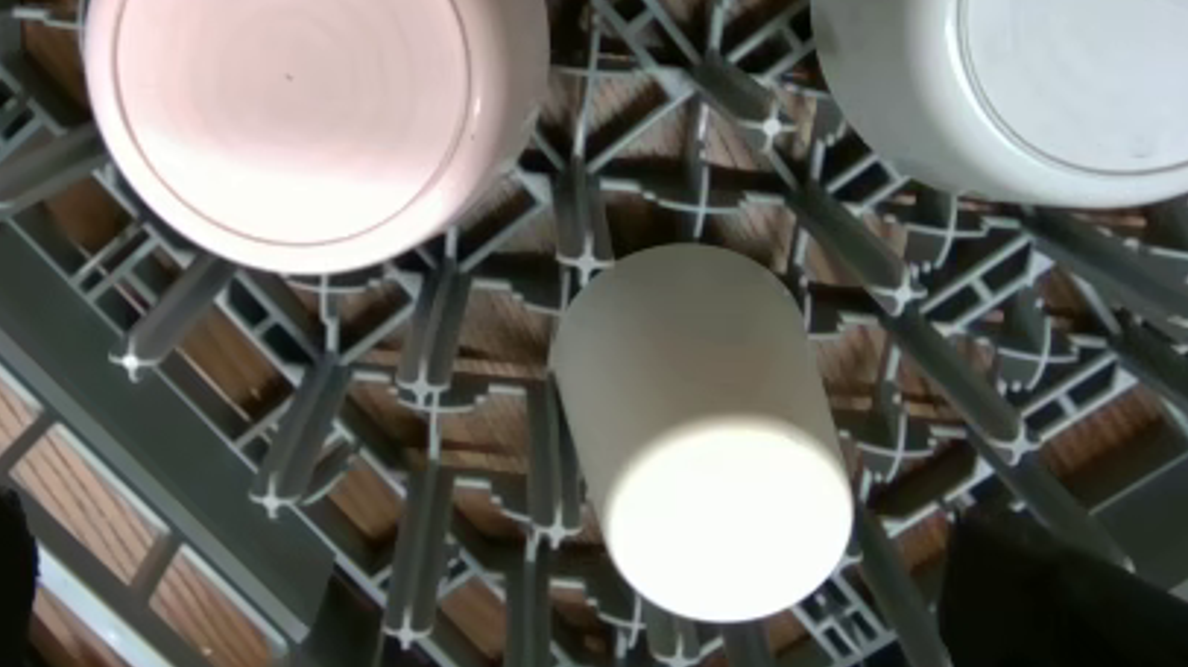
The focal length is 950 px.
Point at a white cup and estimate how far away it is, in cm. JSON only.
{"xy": [694, 396], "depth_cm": 21.6}
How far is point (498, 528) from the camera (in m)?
0.349
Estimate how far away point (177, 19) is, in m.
0.208
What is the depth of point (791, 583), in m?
0.220
